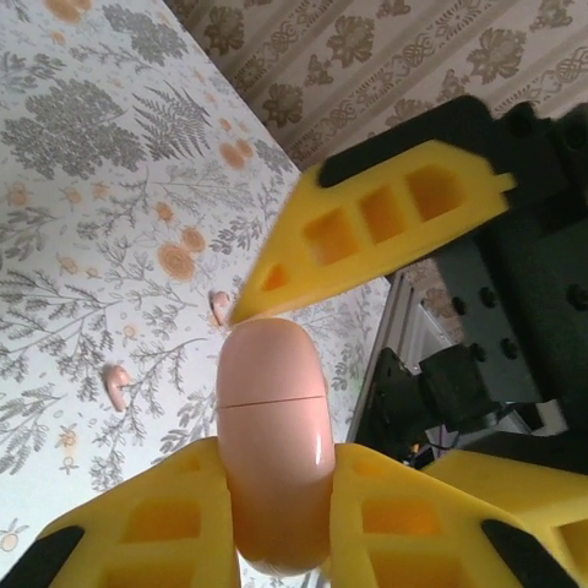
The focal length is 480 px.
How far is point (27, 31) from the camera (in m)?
0.444
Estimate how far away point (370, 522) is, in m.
0.069
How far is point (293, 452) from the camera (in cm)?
7.5
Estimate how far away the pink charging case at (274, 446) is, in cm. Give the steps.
Real size ≈ 1.9 cm
Endpoints: (220, 454), (332, 438)
Size in the image = √((332 - 220)² + (454 - 438)²) = 113 px
Distance from the camera = focal length × real size / size in the image = 480 × 1.9 / 113 = 8.1 cm
